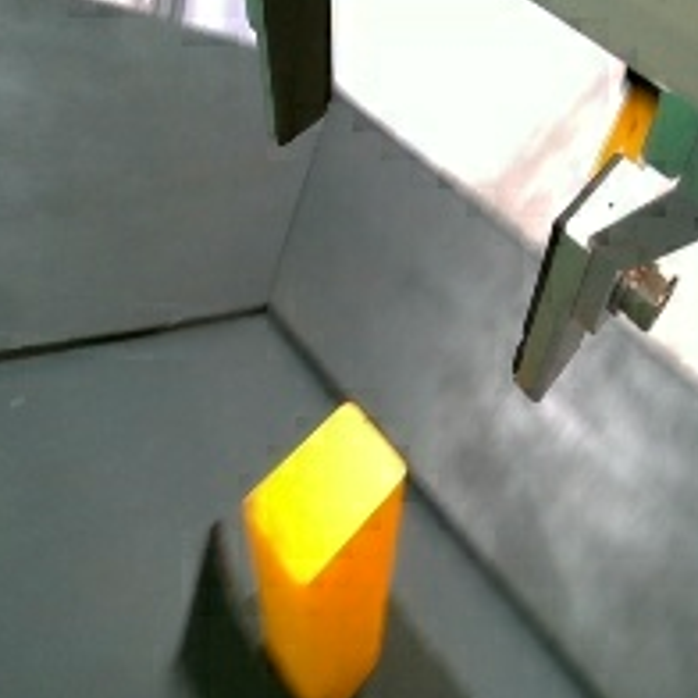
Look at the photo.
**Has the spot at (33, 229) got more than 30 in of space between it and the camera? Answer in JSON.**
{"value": false}

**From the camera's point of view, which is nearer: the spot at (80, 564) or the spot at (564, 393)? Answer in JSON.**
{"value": "spot at (80, 564)"}

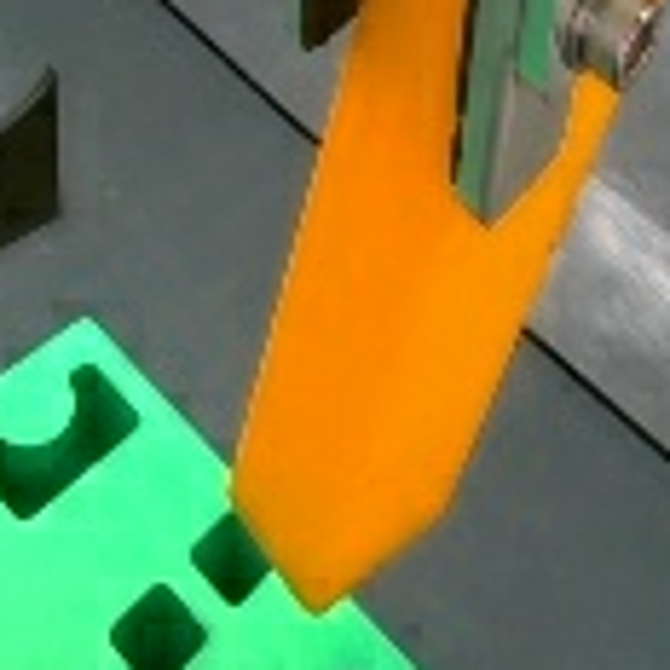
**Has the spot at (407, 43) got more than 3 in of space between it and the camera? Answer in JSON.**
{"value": true}

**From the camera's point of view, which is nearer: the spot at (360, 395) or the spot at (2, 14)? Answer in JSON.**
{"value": "spot at (360, 395)"}

